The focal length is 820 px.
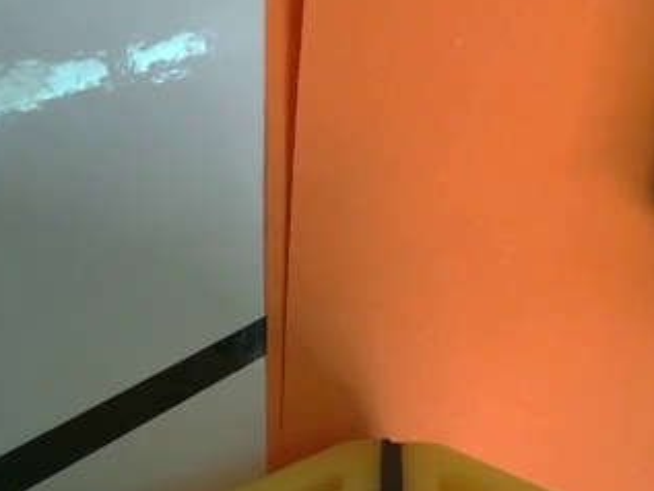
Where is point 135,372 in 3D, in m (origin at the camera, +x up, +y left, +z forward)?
(-0.012, 0.018, 0.078)

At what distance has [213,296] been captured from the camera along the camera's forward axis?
0.08 metres

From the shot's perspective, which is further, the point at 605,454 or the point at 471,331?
the point at 605,454

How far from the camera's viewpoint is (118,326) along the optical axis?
7.6 centimetres

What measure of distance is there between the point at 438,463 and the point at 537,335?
36mm

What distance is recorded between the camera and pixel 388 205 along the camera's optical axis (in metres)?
0.09

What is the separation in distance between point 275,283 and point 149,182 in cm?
1.8

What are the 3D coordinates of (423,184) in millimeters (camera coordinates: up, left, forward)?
(7, -12, 98)

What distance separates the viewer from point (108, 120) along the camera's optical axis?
7.2 centimetres

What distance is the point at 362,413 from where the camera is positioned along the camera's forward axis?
9.6 centimetres

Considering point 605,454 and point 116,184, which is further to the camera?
point 605,454

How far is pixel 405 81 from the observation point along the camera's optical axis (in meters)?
0.09

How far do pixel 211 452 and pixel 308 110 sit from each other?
36mm

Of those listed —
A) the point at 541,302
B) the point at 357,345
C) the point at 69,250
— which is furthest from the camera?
the point at 541,302

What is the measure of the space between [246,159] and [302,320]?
19mm

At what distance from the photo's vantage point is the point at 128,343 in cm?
7.7

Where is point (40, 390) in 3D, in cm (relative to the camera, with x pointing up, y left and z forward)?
(-1.2, 2.4, 7.2)

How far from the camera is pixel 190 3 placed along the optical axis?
75 mm

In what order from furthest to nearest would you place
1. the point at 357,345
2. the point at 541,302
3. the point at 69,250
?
the point at 541,302 > the point at 357,345 > the point at 69,250

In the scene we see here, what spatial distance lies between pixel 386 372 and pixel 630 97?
60mm

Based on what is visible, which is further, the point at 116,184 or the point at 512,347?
the point at 512,347

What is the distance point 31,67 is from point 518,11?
6.3cm

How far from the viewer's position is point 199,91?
0.254 ft
